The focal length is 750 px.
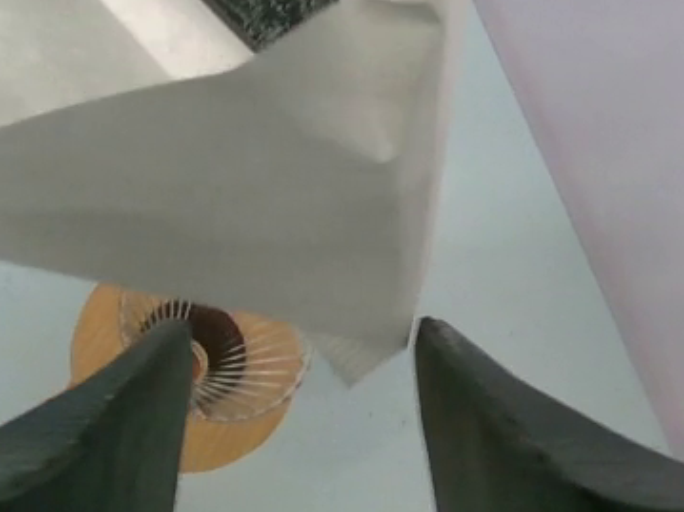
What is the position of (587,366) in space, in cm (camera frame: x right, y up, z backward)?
(22.7, -10.2, -70.1)

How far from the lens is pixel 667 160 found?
68.4 centimetres

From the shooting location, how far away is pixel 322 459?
548mm

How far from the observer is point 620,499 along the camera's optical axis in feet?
0.206

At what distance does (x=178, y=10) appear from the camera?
0.132 meters

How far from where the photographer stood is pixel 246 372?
0.398 metres

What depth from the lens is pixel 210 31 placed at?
133 mm

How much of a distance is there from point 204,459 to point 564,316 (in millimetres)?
446

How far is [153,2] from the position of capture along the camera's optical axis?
0.131m

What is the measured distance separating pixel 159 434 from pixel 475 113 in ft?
2.341

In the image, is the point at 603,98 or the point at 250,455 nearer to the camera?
the point at 250,455

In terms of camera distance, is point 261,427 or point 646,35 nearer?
point 261,427

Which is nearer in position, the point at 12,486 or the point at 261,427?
the point at 12,486

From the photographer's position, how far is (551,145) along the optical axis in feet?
2.610

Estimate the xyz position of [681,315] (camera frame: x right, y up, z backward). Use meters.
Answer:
(0.306, -0.053, -0.685)

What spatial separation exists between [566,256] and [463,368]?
672 millimetres

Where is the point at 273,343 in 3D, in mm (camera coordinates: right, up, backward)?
(-38, -48, -411)

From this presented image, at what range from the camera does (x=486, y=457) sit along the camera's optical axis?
0.091 m

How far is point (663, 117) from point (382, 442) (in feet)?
1.279

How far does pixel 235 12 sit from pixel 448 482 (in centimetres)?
8.6

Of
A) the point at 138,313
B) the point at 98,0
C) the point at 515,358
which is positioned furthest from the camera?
the point at 515,358

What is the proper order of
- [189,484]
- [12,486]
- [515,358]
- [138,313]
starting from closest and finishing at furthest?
[12,486]
[138,313]
[189,484]
[515,358]

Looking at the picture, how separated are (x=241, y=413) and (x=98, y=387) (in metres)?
0.289
